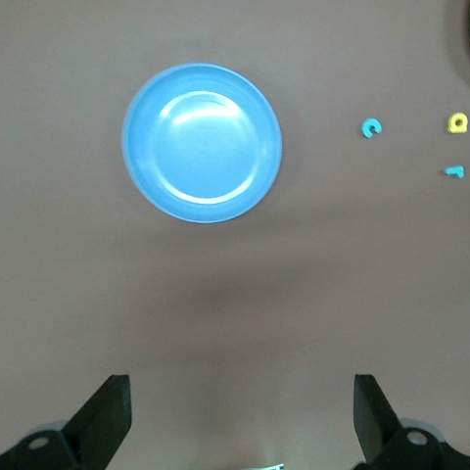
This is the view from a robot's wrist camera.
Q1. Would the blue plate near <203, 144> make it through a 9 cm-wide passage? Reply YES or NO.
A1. NO

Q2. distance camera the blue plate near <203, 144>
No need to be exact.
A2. About 50 cm

